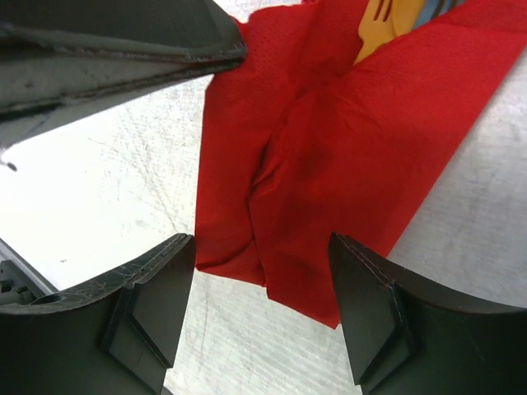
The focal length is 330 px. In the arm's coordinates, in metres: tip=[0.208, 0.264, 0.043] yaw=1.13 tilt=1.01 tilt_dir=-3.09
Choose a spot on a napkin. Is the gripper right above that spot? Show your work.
Napkin: pixel (321, 144)
Spot straight below the gripper: (255, 237)
Error right in the image ≈ 0.024 m
Error up in the image ≈ 0.043 m
Image right, in the arm's axes = (cos(yaw), sin(yaw)) = (cos(1.13), sin(1.13)) = (0.427, 0.904)
Image up, in the arm's axes = (-sin(yaw), cos(yaw)) = (-0.904, 0.427)
Move = error right · image right + error up · image up = 0.024 · (0.427, 0.904) + 0.043 · (-0.904, 0.427) = (-0.029, 0.040) m
Target = tip + move = (0.208, 0.264) + (-0.029, 0.040) = (0.179, 0.304) m
Distance to move = √((-0.029)² + 0.040²) = 0.049 m
Lined up (within 0.02 m)? 0.049 ≥ 0.02, so no
